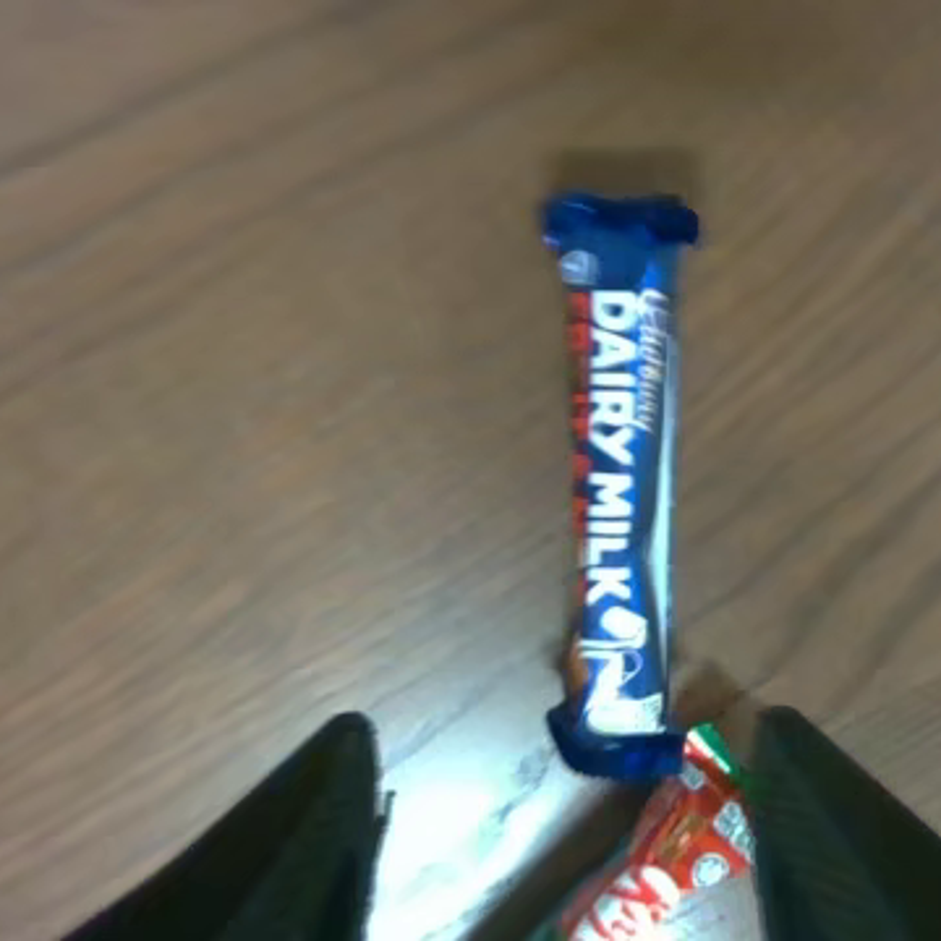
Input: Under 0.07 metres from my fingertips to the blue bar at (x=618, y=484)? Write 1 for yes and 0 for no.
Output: 0
